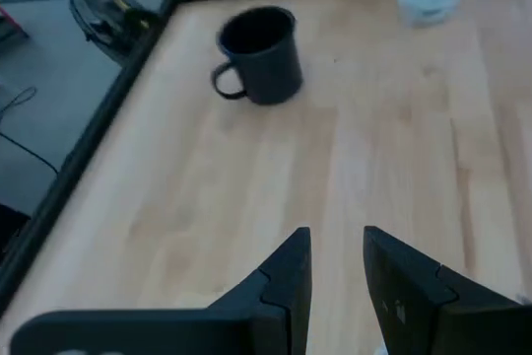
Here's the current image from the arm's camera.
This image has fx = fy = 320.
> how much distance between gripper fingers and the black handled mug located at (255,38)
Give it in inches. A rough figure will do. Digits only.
15
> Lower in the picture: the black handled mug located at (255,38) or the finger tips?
the finger tips
